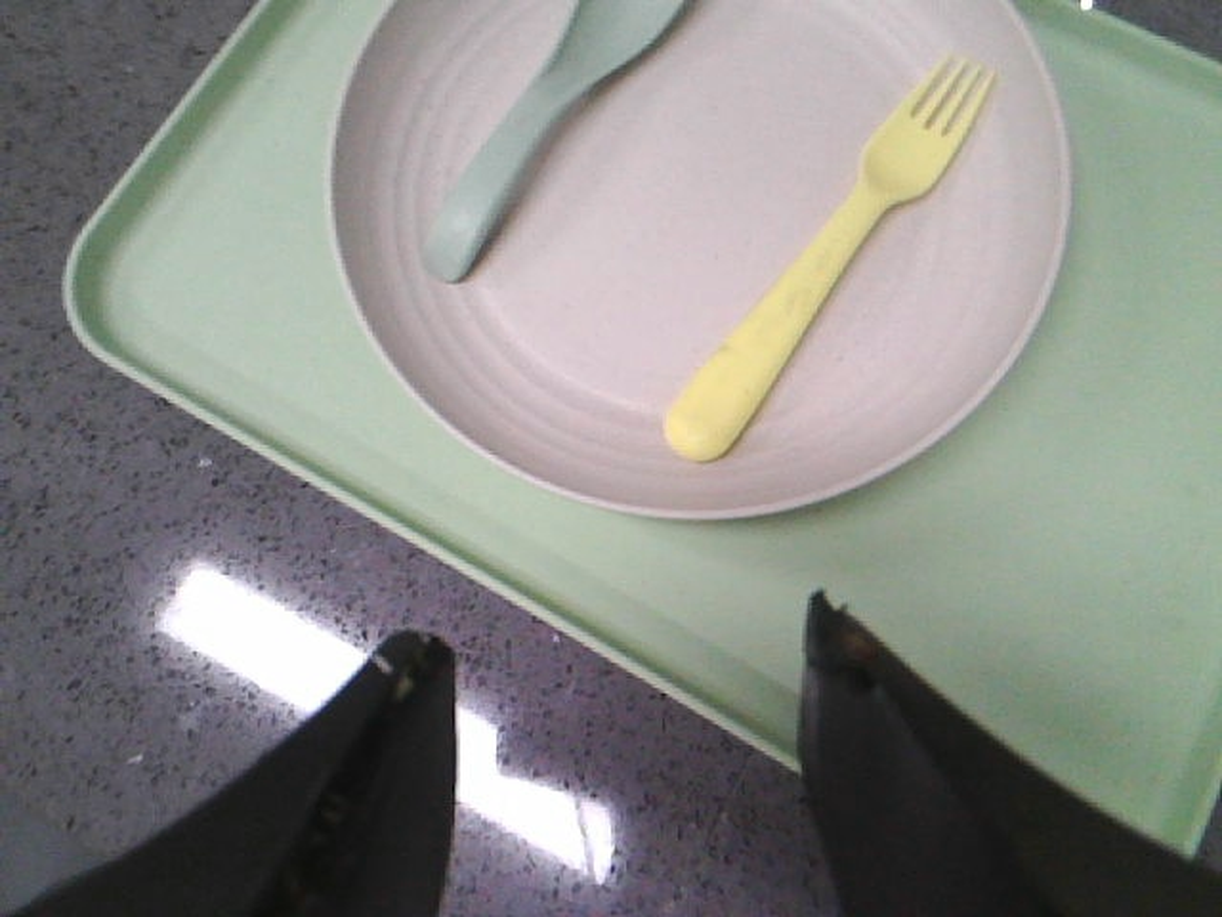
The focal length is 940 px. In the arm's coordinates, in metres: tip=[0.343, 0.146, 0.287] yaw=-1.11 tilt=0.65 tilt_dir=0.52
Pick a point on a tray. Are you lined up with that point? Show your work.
Tray: at (1037, 564)
Spot straight below the gripper: (653, 710)
Offset right in the image ≈ 0.116 m
Offset up in the image ≈ 0.041 m
Image right, in the arm's axes = (cos(yaw), sin(yaw)) = (cos(-1.11), sin(-1.11)) = (0.445, -0.896)
Image up, in the arm's axes = (-sin(yaw), cos(yaw)) = (0.896, 0.445)
Move = offset right · image right + offset up · image up = 0.116 · (0.445, -0.896) + 0.041 · (0.896, 0.445) = (0.088, -0.086) m
Goal = tip + move = (0.343, 0.146) + (0.088, -0.086) = (0.431, 0.060) m
Distance to move = √(0.088² + (-0.086)²) = 0.123 m
Lined up (within 0.02 m)? 0.123 ≥ 0.02, so no
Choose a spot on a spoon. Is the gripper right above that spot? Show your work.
Spoon: at (608, 33)
Spot straight below the gripper: (653, 710)
Offset right in the image ≈ -0.008 m
Offset up in the image ≈ 0.224 m
Image right, in the arm's axes = (cos(yaw), sin(yaw)) = (cos(-1.11), sin(-1.11)) = (0.445, -0.896)
Image up, in the arm's axes = (-sin(yaw), cos(yaw)) = (0.896, 0.445)
Move = offset right · image right + offset up · image up = -0.008 · (0.445, -0.896) + 0.224 · (0.896, 0.445) = (0.197, 0.107) m
Goal = tip + move = (0.343, 0.146) + (0.197, 0.107) = (0.540, 0.253) m
Distance to move = √(0.197² + 0.107²) = 0.224 m
Lined up (within 0.02 m)? 0.224 ≥ 0.02, so no
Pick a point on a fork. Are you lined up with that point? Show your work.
Fork: at (909, 151)
Spot straight below the gripper: (653, 710)
Offset right in the image ≈ 0.089 m
Offset up in the image ≈ 0.172 m
Image right, in the arm's axes = (cos(yaw), sin(yaw)) = (cos(-1.11), sin(-1.11)) = (0.445, -0.896)
Image up, in the arm's axes = (-sin(yaw), cos(yaw)) = (0.896, 0.445)
Move = offset right · image right + offset up · image up = 0.089 · (0.445, -0.896) + 0.172 · (0.896, 0.445) = (0.194, -0.003) m
Goal = tip + move = (0.343, 0.146) + (0.194, -0.003) = (0.537, 0.143) m
Distance to move = √(0.194² + (-0.003)²) = 0.194 m
Lined up (within 0.02 m)? 0.194 ≥ 0.02, so no
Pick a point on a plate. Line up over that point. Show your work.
Plate: at (669, 201)
Spot straight below the gripper: (653, 710)
Offset right in the image ≈ 0.010 m
Offset up in the image ≈ 0.162 m
Image right, in the arm's axes = (cos(yaw), sin(yaw)) = (cos(-1.11), sin(-1.11)) = (0.445, -0.896)
Image up, in the arm's axes = (-sin(yaw), cos(yaw)) = (0.896, 0.445)
Move = offset right · image right + offset up · image up = 0.010 · (0.445, -0.896) + 0.162 · (0.896, 0.445) = (0.150, 0.063) m
Goal = tip + move = (0.343, 0.146) + (0.150, 0.063) = (0.493, 0.209) m
Distance to move = √(0.150² + 0.063²) = 0.163 m
Already lined up (within 0.02 m)? 0.163 ≥ 0.02, so no
